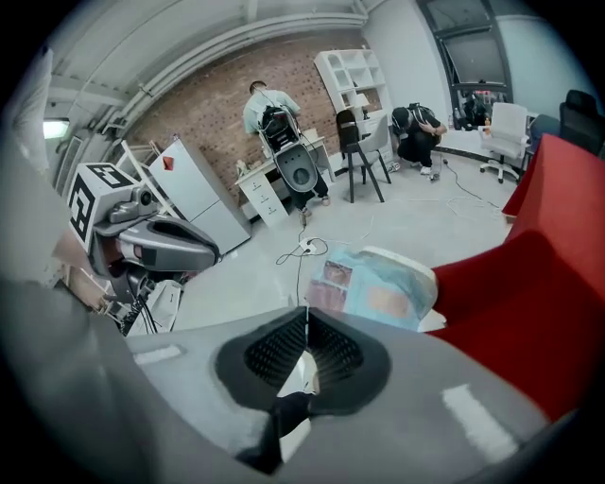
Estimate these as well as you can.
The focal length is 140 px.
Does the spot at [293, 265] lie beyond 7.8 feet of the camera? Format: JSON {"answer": false}
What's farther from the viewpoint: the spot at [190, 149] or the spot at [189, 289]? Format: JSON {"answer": "spot at [189, 289]"}
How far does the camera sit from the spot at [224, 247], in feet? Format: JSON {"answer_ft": 6.0}
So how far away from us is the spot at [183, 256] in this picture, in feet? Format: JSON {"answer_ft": 0.4}
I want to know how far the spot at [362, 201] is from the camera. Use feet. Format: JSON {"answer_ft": 4.9}
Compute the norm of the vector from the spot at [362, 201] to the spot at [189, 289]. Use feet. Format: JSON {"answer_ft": 8.6}
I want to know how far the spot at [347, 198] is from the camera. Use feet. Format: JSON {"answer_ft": 5.5}
